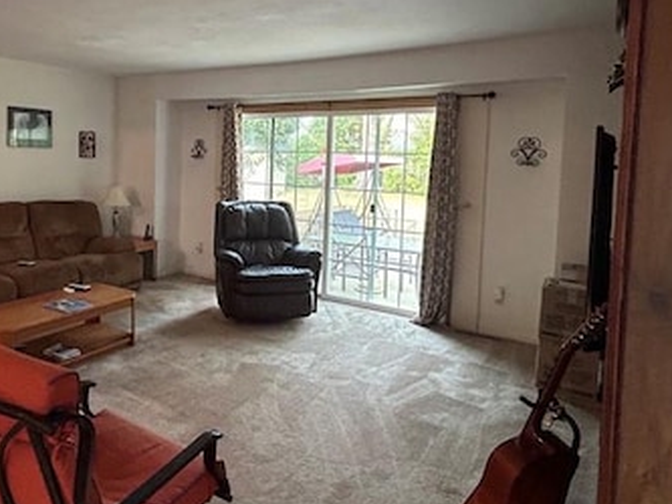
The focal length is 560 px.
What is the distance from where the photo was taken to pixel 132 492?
1481mm

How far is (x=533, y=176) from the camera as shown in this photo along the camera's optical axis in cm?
461

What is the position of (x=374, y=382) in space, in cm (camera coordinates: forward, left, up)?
(371, -19, -79)

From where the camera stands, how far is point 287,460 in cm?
270

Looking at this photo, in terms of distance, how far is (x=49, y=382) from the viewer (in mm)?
1149

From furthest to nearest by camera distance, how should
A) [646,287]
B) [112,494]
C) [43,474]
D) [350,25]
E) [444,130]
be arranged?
[444,130], [350,25], [112,494], [43,474], [646,287]

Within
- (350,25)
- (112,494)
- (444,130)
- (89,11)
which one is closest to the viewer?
(112,494)

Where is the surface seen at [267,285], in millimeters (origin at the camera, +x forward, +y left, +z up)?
(4608, 602, -256)

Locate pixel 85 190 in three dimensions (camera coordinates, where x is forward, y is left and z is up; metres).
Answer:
(5.76, 2.81, 0.69)

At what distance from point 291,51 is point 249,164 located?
1770 mm

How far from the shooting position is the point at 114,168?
6069 millimetres

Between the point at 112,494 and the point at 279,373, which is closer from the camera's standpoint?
the point at 112,494

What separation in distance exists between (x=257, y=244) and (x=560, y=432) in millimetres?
2759

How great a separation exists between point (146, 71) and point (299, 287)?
290cm

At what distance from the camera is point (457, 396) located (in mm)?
3618

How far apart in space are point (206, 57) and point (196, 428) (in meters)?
3.17

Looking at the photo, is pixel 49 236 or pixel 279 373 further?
pixel 49 236

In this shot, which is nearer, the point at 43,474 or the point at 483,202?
the point at 43,474

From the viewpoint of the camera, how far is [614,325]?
2.95 feet

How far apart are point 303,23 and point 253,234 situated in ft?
7.27

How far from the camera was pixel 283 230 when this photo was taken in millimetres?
5251

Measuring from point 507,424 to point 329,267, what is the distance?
266 centimetres

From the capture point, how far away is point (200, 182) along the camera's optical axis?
6.04m
